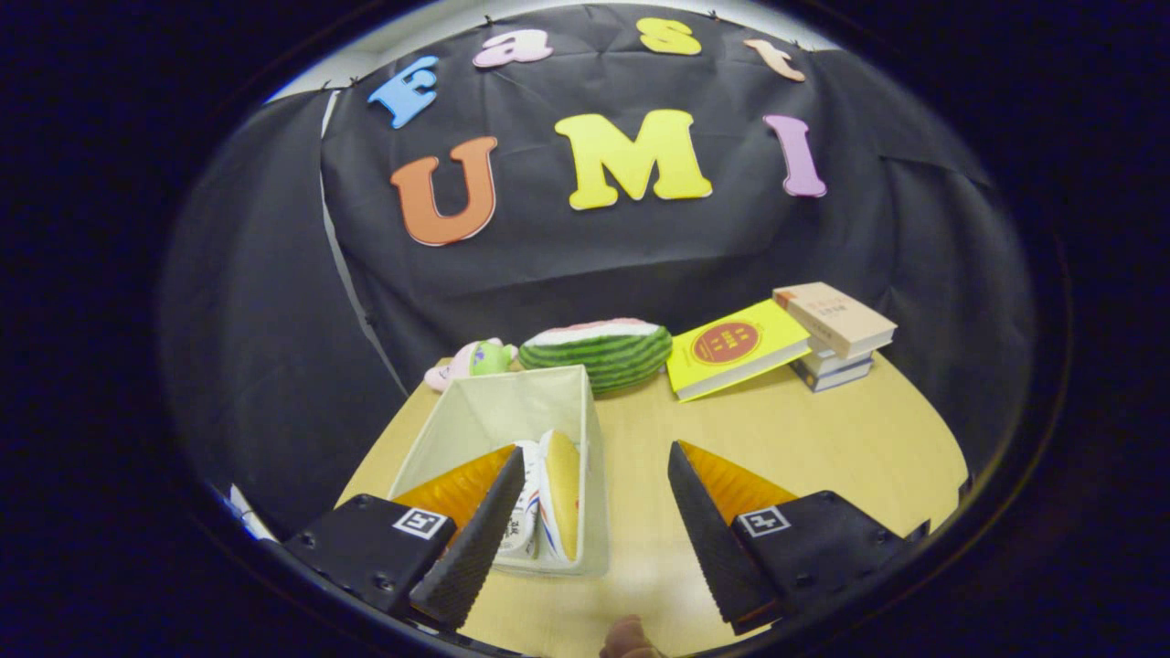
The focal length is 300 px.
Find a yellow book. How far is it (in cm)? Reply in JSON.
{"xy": [741, 345], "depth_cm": 49.3}
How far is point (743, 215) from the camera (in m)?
0.627
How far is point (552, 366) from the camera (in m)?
0.515
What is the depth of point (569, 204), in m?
0.646
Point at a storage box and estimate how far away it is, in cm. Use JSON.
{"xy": [497, 409], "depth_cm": 39.7}
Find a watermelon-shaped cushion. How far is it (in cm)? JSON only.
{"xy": [619, 348], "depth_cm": 50.6}
